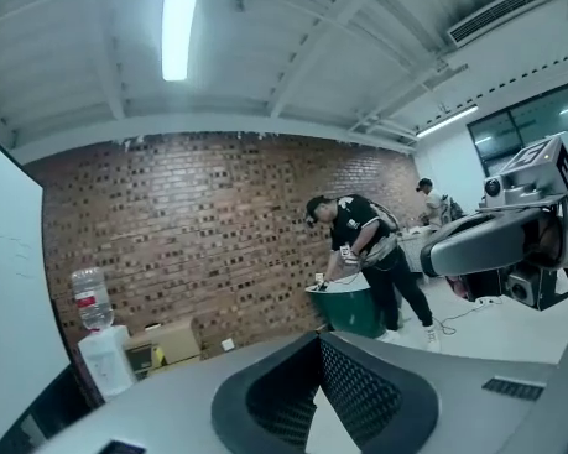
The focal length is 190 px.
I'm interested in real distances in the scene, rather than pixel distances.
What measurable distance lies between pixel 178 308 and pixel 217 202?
3.312ft

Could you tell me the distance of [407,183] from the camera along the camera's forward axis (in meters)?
3.298

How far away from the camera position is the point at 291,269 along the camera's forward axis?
1952 millimetres

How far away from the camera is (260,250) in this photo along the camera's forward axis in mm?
1854

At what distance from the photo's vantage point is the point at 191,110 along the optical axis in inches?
71.57

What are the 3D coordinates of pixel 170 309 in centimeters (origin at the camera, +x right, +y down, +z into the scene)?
(-98.9, 68.8, 143.4)

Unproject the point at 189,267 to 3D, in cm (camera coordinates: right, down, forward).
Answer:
(-82.8, 34.8, 157.3)

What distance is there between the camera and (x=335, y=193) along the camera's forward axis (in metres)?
2.387

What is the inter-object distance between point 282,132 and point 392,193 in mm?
2184

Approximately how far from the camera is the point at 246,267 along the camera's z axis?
5.808ft

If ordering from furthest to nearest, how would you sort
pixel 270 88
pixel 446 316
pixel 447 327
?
pixel 270 88
pixel 446 316
pixel 447 327

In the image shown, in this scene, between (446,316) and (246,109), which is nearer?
(446,316)

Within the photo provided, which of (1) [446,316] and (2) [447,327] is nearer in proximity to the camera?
(2) [447,327]

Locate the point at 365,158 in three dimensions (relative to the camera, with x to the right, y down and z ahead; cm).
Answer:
(131.9, -114.9, 280.6)

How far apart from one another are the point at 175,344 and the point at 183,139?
1.803 m

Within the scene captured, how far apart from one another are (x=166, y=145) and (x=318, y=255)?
6.477 feet

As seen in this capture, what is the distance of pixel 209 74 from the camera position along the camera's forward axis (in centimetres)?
158.4

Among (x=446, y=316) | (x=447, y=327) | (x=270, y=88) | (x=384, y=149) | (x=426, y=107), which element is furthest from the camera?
(x=384, y=149)

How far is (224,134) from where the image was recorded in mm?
1919

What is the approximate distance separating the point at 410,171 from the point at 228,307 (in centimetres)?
422.6

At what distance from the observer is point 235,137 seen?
1961 mm

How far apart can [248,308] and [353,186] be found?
6.910 ft
